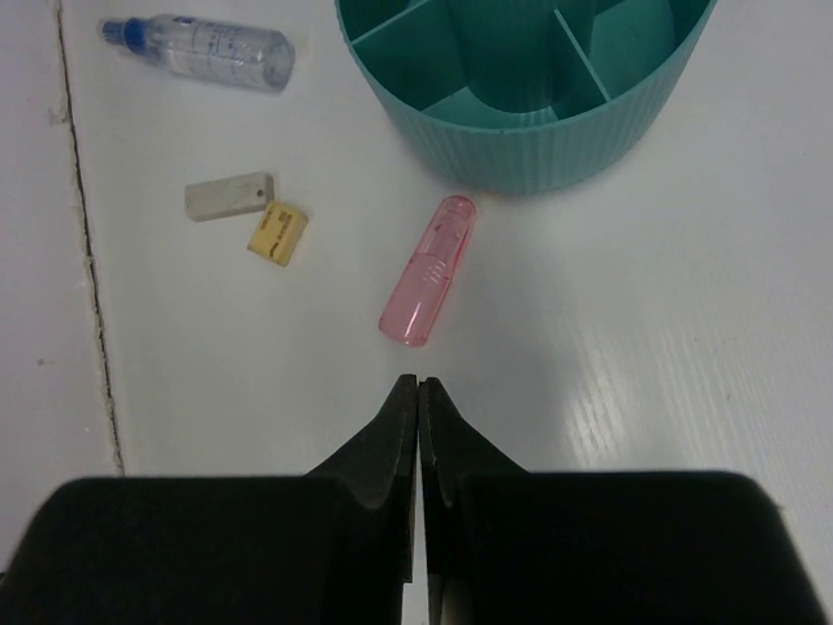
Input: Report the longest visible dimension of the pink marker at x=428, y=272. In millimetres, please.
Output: ~85 mm
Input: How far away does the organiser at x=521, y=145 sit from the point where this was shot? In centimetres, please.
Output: ~20 cm
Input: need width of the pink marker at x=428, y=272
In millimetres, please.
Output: ~24 mm
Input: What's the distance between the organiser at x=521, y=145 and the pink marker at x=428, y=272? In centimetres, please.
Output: ~9 cm
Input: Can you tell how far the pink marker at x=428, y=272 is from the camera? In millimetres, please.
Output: ~271 mm
